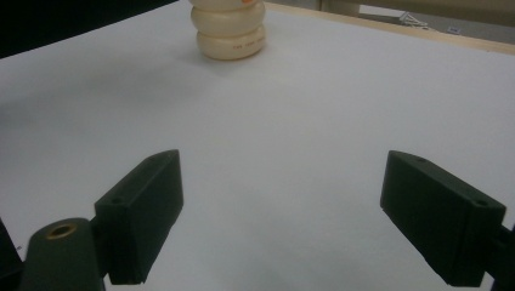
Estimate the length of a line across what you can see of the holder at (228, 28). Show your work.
Physical span ≈ 9.2 cm
Edge pixels: (197, 30), (264, 30)
Span in the image = 264 − 197 = 67 px
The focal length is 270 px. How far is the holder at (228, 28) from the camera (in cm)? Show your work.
Depth = focal length × physical span / span in the image = 270 × 9.2 / 67 = 37.1 cm
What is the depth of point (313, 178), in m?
0.215
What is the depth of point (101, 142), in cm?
26.5
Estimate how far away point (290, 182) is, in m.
0.214
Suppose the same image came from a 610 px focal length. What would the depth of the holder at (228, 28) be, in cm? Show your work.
Depth = focal length × physical span / span in the image = 610 × 9.2 / 67 = 83.8 cm
